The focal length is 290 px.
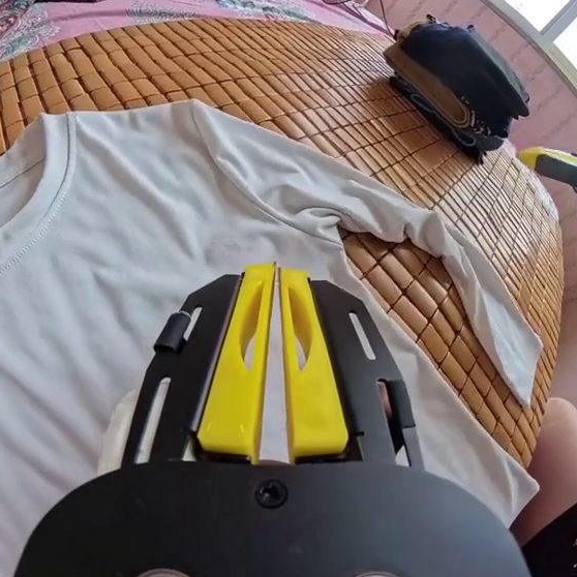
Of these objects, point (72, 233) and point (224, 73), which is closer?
point (72, 233)

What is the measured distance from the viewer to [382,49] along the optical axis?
0.574 m

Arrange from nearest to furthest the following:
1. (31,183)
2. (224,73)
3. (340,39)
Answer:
(31,183) < (224,73) < (340,39)

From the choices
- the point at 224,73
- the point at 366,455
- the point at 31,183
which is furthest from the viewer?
the point at 224,73

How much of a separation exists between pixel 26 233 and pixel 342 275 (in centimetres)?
25.0

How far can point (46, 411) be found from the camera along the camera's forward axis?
130 millimetres

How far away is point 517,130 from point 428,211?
4.514 ft

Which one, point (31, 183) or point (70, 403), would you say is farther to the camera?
point (31, 183)

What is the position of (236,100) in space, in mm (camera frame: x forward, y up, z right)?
(282, 210, -59)

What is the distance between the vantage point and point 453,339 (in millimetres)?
275

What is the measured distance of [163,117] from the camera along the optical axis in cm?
22.3

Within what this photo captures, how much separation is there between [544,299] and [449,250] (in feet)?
0.987

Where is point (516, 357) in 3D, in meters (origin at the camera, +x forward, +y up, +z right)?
(0.313, -0.097, 0.301)

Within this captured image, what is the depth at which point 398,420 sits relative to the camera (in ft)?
0.225

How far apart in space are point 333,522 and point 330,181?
0.284 meters

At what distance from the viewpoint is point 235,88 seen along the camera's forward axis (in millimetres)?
289

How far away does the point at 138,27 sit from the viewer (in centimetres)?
27.8

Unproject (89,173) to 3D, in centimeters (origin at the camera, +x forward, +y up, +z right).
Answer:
(18.4, 8.7, -15.6)

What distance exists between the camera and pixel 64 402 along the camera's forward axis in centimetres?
13.7

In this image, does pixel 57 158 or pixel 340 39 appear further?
pixel 340 39

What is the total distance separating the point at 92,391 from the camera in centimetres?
14.7

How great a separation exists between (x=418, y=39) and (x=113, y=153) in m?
0.516

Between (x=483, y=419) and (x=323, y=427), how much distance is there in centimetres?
29.5
